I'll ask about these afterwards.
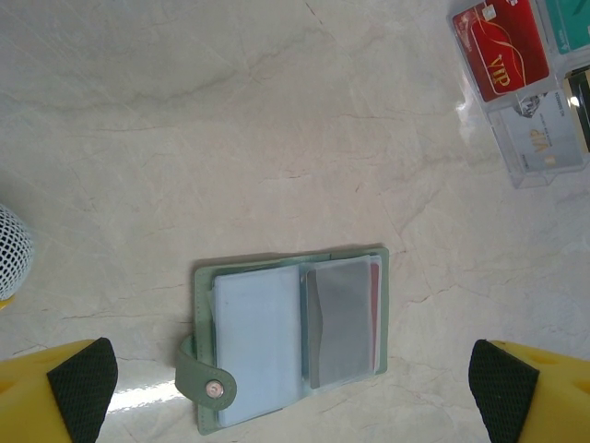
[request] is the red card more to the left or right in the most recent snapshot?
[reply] right
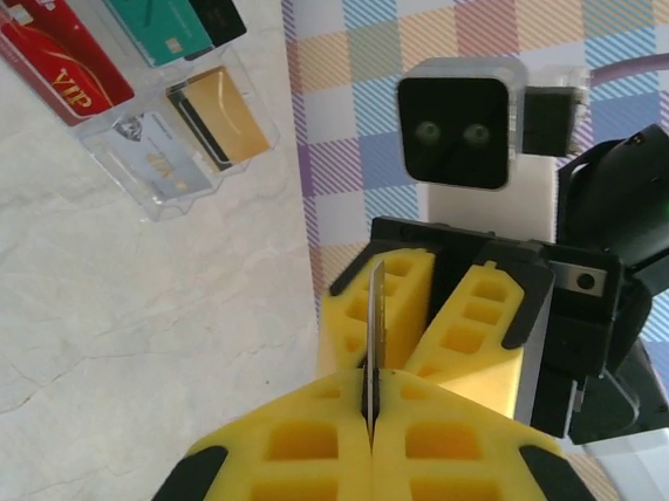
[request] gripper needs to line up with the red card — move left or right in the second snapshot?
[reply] left
